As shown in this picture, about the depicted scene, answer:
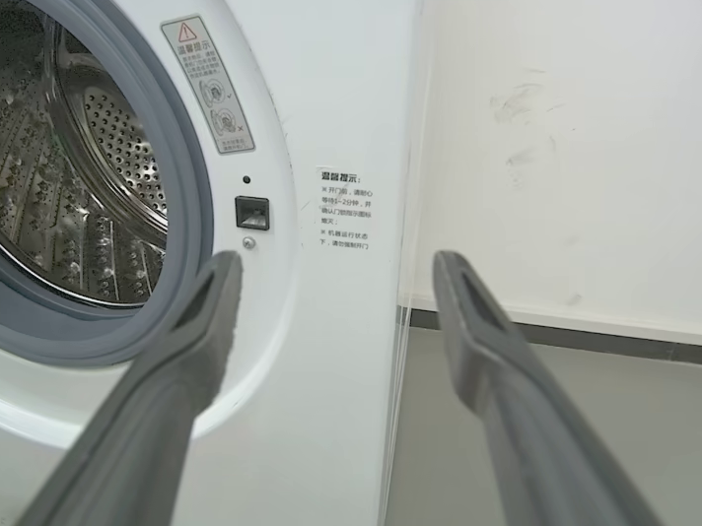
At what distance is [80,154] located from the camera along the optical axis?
2.253 feet

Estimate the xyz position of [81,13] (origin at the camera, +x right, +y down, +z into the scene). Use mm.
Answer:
(-161, -149, 272)

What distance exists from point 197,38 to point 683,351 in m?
1.013

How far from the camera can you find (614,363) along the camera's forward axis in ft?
3.100

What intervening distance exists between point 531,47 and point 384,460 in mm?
685

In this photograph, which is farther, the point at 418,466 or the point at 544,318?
the point at 544,318

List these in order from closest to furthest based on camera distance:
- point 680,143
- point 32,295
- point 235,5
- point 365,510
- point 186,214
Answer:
point 235,5 → point 186,214 → point 365,510 → point 32,295 → point 680,143

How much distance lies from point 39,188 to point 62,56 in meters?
0.198

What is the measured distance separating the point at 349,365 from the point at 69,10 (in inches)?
11.16

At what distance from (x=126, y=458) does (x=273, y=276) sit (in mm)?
272

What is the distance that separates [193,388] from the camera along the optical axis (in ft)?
0.264

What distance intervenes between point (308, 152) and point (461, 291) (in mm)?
190

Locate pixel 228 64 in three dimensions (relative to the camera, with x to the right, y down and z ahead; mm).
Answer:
(-72, -116, 273)

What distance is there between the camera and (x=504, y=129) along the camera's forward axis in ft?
2.728

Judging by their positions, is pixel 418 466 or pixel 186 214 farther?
pixel 418 466

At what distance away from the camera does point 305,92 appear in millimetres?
254

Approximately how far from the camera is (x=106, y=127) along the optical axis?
70.7 cm

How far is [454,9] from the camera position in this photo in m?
0.764

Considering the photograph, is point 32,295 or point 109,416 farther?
point 32,295

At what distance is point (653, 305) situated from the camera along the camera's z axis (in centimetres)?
90.9

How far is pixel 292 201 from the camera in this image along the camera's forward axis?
0.291 metres

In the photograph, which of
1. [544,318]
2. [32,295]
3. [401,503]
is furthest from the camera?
[544,318]

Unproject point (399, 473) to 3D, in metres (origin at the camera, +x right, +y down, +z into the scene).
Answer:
(0.069, 0.303, 0.717)
